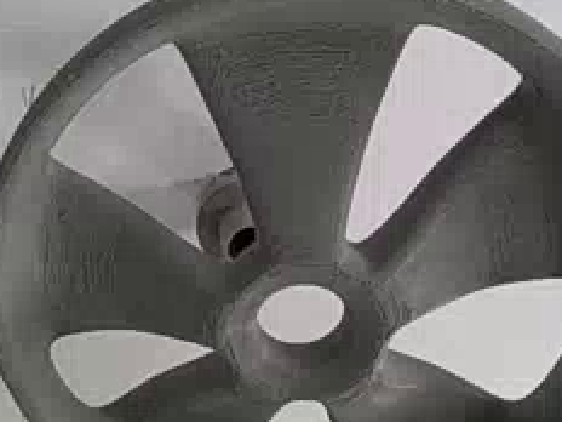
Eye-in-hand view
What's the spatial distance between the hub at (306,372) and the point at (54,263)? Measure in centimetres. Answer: around 13.2 centimetres
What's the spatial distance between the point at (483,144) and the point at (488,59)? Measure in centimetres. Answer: around 23.4 centimetres
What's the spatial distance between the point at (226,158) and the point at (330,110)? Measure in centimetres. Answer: around 22.4 centimetres
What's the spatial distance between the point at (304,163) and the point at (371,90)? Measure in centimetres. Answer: around 3.8 centimetres
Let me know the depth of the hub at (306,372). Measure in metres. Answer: around 0.256 metres
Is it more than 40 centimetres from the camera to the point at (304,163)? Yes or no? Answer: no
